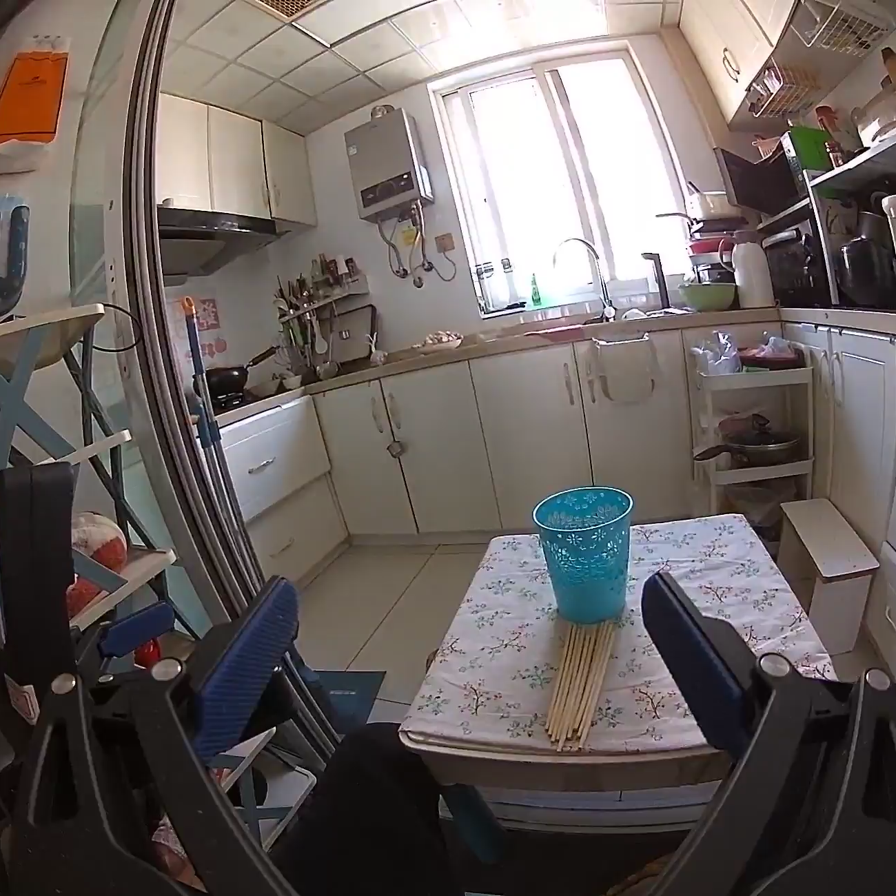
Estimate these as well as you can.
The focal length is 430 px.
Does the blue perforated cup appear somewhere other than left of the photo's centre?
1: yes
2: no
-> 1
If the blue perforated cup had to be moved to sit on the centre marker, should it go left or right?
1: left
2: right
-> 1
